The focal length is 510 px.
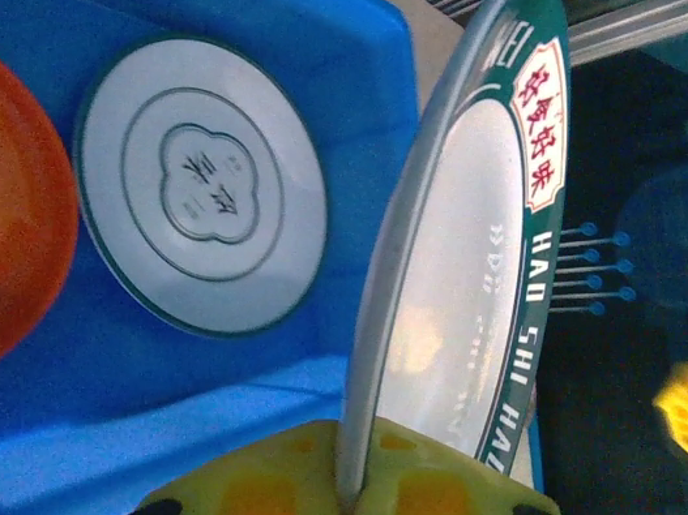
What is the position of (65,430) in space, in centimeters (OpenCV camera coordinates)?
(-12.8, 8.0, 23.0)

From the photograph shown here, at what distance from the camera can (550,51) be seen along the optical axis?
14.5 centimetres

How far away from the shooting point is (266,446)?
0.078 meters

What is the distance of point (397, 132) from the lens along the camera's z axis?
1.107ft

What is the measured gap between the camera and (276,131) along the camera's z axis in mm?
341

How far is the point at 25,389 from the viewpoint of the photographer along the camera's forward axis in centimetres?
22.2

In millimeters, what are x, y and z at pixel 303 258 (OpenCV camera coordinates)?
(-28, 1, 346)

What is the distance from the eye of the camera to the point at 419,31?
22.14 inches

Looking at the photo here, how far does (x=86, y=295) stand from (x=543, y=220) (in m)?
0.213

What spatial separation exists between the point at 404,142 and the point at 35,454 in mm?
262

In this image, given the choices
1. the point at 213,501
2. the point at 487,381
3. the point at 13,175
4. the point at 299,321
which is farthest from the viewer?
the point at 299,321

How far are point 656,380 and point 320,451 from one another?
2.360 feet

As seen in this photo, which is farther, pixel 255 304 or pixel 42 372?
pixel 255 304

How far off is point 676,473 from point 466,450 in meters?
0.627

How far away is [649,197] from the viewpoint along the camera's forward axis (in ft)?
2.157

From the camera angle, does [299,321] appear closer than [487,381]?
No

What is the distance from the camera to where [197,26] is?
298 millimetres

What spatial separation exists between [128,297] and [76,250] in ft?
0.117

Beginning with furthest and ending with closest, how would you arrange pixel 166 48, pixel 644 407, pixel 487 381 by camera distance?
pixel 644 407 > pixel 166 48 > pixel 487 381

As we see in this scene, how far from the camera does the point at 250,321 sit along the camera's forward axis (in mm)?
301

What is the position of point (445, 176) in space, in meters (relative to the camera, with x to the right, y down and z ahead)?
(0.028, -0.022, 0.141)

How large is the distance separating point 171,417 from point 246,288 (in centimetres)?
9.1
